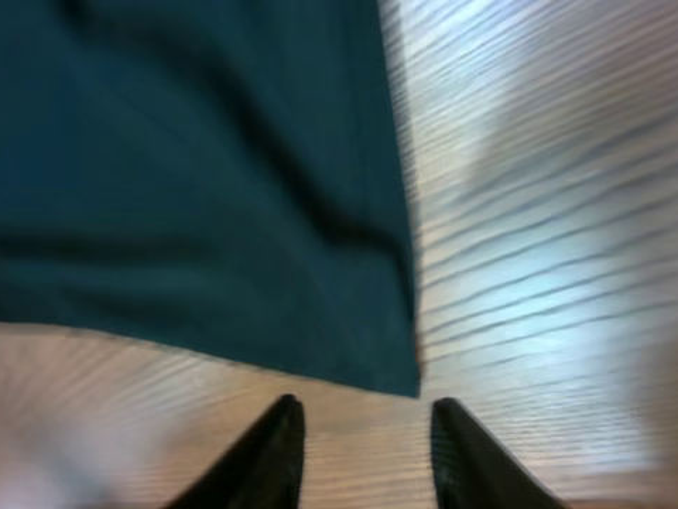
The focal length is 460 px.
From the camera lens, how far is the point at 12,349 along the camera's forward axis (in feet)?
1.247

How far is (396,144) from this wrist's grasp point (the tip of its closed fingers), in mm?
114

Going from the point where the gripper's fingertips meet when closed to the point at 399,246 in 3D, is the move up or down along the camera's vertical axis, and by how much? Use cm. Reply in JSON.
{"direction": "up", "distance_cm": 3.8}

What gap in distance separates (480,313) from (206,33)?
163 millimetres

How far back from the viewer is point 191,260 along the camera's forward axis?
25.1 cm

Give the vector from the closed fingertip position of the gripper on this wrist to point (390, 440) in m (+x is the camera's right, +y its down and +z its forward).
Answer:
(0.025, 0.074, 0.171)

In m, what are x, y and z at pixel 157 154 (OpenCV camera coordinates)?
(-0.087, -0.048, 0.227)

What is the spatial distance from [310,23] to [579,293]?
147 millimetres

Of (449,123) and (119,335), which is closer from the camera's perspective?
(449,123)

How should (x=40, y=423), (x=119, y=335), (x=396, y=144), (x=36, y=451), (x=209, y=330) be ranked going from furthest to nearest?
(x=36, y=451), (x=40, y=423), (x=119, y=335), (x=209, y=330), (x=396, y=144)

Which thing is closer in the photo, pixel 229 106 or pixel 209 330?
pixel 229 106

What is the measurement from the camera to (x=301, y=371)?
0.866ft

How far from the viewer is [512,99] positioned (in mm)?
154

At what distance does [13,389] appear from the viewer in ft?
1.363

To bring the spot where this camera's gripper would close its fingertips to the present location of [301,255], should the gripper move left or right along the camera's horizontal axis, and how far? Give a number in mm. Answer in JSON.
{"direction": "left", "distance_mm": 23}

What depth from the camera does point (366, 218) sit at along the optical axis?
0.198 m

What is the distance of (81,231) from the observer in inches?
10.82

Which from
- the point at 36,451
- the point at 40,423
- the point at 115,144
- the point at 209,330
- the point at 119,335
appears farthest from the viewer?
the point at 36,451

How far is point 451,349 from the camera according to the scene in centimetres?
21.7

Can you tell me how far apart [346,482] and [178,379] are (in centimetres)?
13.1

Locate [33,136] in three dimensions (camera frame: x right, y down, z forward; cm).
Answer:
(-16.3, -6.3, 25.3)

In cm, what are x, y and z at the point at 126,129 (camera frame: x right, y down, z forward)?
(-10.2, -6.0, 22.6)

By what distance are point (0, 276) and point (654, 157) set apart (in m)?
0.392

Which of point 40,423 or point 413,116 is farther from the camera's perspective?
point 40,423

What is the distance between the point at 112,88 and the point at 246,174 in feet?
0.248

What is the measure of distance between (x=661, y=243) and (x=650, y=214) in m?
0.013

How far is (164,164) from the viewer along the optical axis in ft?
0.748
